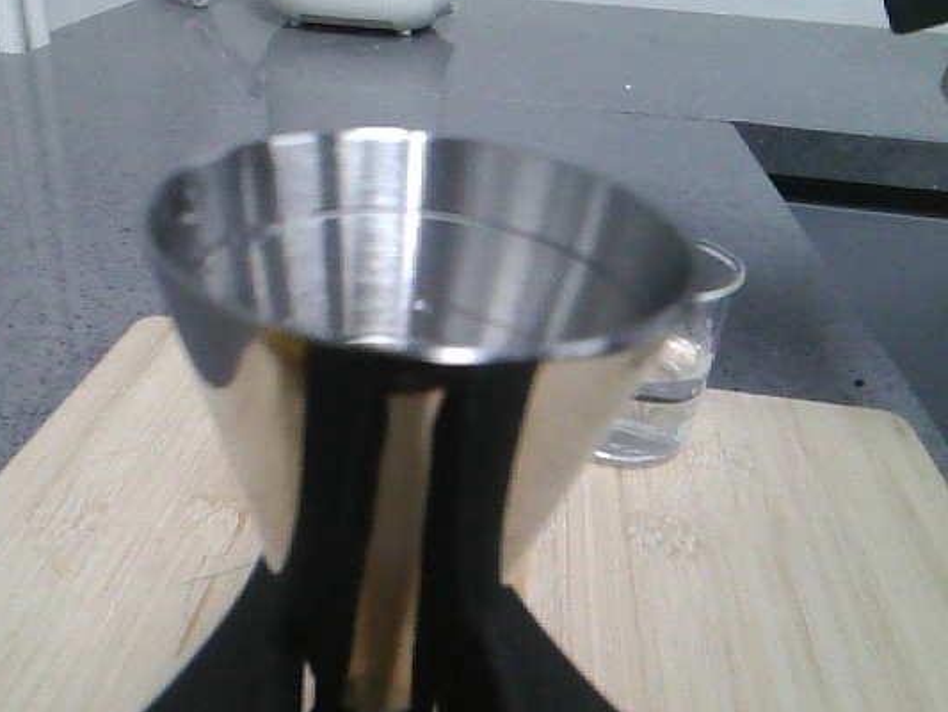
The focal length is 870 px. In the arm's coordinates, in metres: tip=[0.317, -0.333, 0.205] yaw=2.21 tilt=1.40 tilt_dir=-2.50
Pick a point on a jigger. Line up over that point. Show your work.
Jigger: pixel (420, 317)
Spot straight below the gripper: (376, 612)
Offset right in the picture: about 0.004 m
Offset up in the picture: about 0.000 m
Picture right, in the arm's axes = (cos(yaw), sin(yaw)) = (cos(2.21), sin(2.21)) = (-0.597, 0.803)
Picture up, in the arm's axes = (-sin(yaw), cos(yaw)) = (-0.803, -0.597)
Move = offset right * picture right + offset up * picture up = 0.004 * (-0.597, 0.803) + 0.000 * (-0.803, -0.597) = (-0.002, 0.003) m
New position = tip + move = (0.317, -0.333) + (-0.002, 0.003) = (0.315, -0.330) m
Distance to move = sqrt((-0.002)^2 + 0.003^2) = 0.004 m
Lined up before the move (within 0.02 m)? 0.004 < 0.02, so yes
